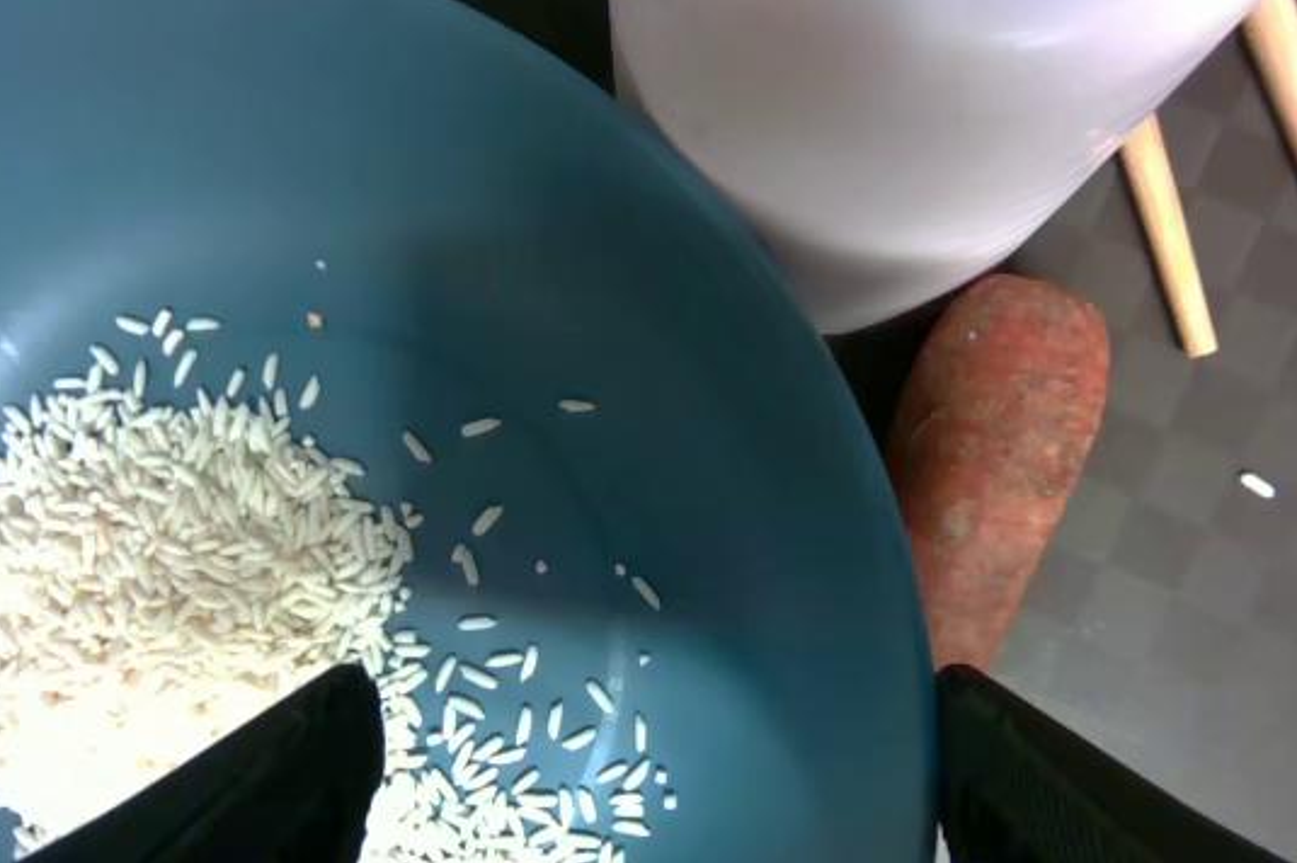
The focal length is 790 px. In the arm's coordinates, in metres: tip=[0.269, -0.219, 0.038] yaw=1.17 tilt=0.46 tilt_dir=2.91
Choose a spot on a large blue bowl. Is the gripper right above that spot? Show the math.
Large blue bowl: pixel (141, 149)
Spot straight below the gripper: (654, 644)
Error right in the picture ~ -0.076 m
Error up in the picture ~ 0.075 m
Picture right, in the arm's axes = (cos(yaw), sin(yaw)) = (cos(1.17), sin(1.17)) = (0.390, 0.921)
Picture up, in the arm's axes = (-sin(yaw), cos(yaw)) = (-0.921, 0.390)
Move = error right * picture right + error up * picture up = -0.076 * (0.390, 0.921) + 0.075 * (-0.921, 0.390) = (-0.099, -0.041) m
Target = tip + move = (0.269, -0.219) + (-0.099, -0.041) = (0.170, -0.260) m
Distance to move = sqrt((-0.099)**2 + (-0.041)**2) = 0.107 m
Lined up (within 0.02 m)? 0.107 >= 0.02, so no
